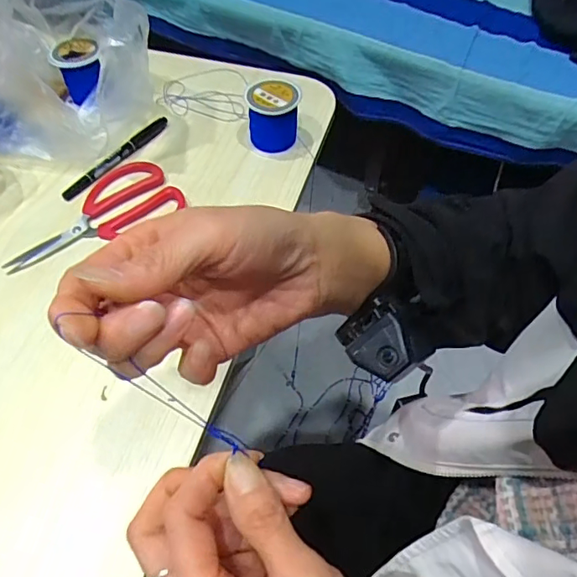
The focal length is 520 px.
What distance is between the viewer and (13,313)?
1.411ft

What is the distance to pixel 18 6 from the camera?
0.54 m

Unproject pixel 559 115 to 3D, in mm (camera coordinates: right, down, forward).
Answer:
(354, -226, 685)

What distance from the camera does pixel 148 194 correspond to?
1.644 feet

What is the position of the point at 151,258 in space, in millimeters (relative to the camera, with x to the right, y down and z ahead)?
(-51, -11, 197)

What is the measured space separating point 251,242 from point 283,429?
0.72 metres

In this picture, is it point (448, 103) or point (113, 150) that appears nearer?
point (113, 150)

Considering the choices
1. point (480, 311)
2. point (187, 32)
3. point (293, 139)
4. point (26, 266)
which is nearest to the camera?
point (480, 311)

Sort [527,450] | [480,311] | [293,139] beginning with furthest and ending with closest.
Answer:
1. [293,139]
2. [480,311]
3. [527,450]

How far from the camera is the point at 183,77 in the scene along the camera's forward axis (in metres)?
0.62

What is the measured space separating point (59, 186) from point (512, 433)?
45.0 centimetres

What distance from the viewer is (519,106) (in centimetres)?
70.0

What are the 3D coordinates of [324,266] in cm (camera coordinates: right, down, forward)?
(1.7, -1.1, 25.1)

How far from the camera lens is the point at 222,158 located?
0.53 meters

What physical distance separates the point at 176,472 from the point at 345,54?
2.318 ft

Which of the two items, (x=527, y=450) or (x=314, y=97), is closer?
(x=527, y=450)

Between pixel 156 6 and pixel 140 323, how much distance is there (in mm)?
904

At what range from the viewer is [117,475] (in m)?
0.34

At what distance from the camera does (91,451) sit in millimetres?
341

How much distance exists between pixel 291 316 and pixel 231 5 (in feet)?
2.49

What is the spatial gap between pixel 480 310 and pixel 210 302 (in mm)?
180

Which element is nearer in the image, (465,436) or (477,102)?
(465,436)

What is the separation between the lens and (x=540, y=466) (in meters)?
0.29
